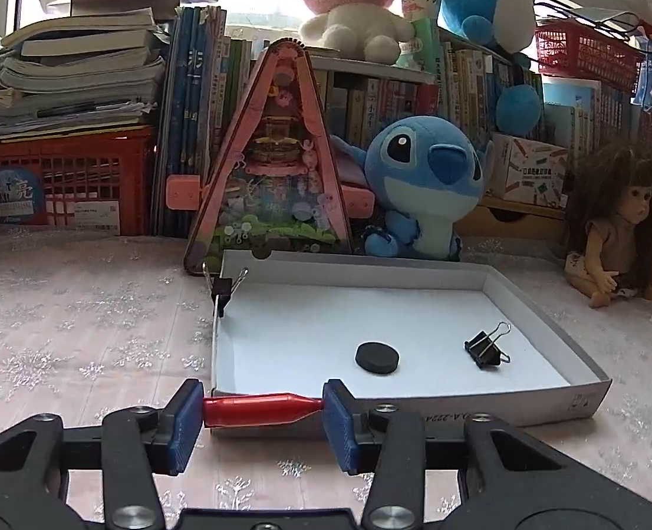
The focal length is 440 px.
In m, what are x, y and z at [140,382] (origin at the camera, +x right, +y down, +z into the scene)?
(-0.120, 0.077, 0.263)

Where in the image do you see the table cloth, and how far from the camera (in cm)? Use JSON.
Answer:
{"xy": [4, 360], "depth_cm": 24.9}

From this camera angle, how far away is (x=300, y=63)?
1.259 feet

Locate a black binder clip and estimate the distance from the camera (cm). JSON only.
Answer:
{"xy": [486, 348], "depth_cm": 34.8}

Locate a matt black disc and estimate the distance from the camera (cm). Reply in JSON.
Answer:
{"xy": [376, 356], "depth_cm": 32.5}

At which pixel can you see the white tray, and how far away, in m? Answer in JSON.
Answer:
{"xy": [588, 384], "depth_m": 0.275}

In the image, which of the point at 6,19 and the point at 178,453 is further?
the point at 6,19

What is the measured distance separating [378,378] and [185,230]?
328 mm

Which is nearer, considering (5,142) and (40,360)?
(40,360)

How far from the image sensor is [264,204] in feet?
1.467

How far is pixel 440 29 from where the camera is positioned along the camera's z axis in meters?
0.565

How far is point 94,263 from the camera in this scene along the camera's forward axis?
0.417 m

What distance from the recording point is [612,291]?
1.625 ft

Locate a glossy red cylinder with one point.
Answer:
(263, 409)

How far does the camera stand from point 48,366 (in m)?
0.257

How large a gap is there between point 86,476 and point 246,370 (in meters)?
0.135

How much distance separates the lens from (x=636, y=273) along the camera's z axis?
21.84 inches

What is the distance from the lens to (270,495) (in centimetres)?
20.4

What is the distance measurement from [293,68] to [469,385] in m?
0.317

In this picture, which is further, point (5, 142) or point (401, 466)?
point (5, 142)

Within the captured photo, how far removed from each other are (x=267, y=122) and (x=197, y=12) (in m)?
0.174

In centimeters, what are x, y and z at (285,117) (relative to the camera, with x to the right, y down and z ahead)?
(-3.8, -14.5, 41.6)
